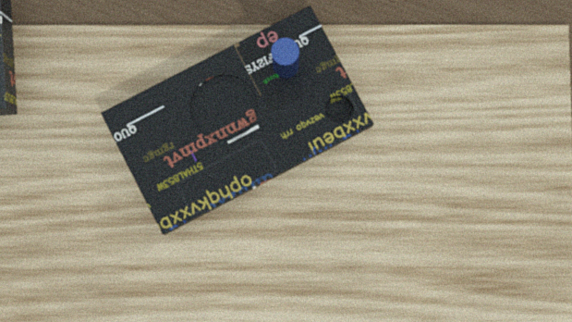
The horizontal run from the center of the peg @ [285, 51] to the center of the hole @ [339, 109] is 5 cm.
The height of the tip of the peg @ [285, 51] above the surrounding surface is 4 cm.
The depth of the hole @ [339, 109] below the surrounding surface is 1 cm.
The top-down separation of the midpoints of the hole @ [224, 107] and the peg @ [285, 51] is 6 cm.
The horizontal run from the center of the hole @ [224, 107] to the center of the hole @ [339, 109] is 9 cm.
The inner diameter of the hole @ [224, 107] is 5 cm.
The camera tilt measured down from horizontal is 83°.
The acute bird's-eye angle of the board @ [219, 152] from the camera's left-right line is 28°.
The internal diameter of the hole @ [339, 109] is 2 cm.
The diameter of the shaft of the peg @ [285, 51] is 2 cm.
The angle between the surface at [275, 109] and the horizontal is 0°.
